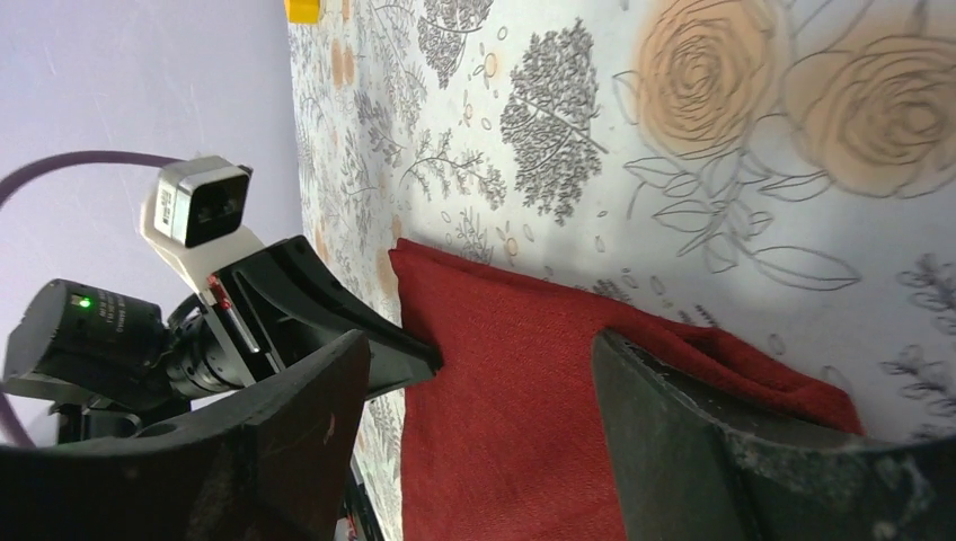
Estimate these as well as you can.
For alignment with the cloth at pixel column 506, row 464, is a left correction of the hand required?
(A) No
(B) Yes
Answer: A
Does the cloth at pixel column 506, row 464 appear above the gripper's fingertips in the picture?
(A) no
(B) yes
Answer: A
